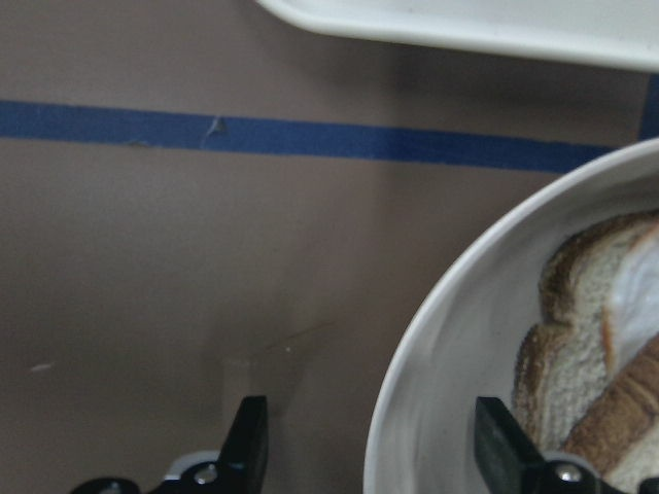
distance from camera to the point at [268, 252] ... 0.145 meters.
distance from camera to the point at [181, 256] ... 0.141 meters.
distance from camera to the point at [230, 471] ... 0.111 meters.
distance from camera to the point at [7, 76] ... 0.125 meters.
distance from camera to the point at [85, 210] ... 0.135 meters.
